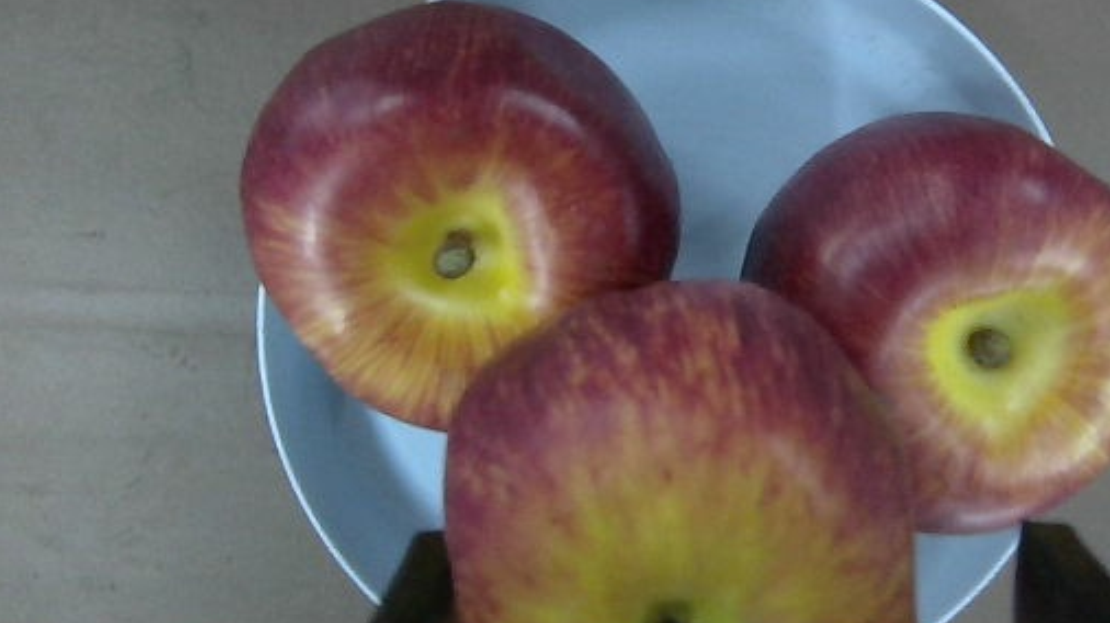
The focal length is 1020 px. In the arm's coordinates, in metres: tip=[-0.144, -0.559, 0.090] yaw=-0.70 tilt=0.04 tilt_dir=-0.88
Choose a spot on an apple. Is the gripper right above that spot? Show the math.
Apple: pixel (681, 520)
Spot straight below the gripper: (702, 394)
Offset right in the picture ≈ -0.010 m
Offset up in the picture ≈ 0.026 m (measured parallel to the ground, though from here the point appears below the landing spot)
Picture right, in the arm's axes = (cos(yaw), sin(yaw)) = (cos(-0.70), sin(-0.70)) = (0.765, -0.644)
Picture up, in the arm's axes = (-sin(yaw), cos(yaw)) = (0.644, 0.765)
Move = offset right × picture right + offset up × picture up = -0.010 × (0.765, -0.644) + 0.026 × (0.644, 0.765) = (0.009, 0.026) m
Target = tip + move = (-0.144, -0.559) + (0.009, 0.026) = (-0.135, -0.533) m
Length of the move = √(0.009² + 0.026²) = 0.028 m
Lined up (within 0.02 m)? 0.028 ≥ 0.02, so no
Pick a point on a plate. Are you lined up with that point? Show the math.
Plate: pixel (762, 40)
Spot straight below the gripper: (702, 394)
Offset right in the picture ≈ 0.015 m
Offset up in the picture ≈ 0.085 m
Picture right, in the arm's axes = (cos(yaw), sin(yaw)) = (cos(-0.70), sin(-0.70)) = (0.765, -0.644)
Picture up, in the arm's axes = (-sin(yaw), cos(yaw)) = (0.644, 0.765)
Move = offset right × picture right + offset up × picture up = 0.015 × (0.765, -0.644) + 0.085 × (0.644, 0.765) = (0.066, 0.055) m
Target = tip + move = (-0.144, -0.559) + (0.066, 0.055) = (-0.078, -0.504) m
Length of the move = √(0.066² + 0.055²) = 0.086 m
Lined up (within 0.02 m)? 0.086 ≥ 0.02, so no
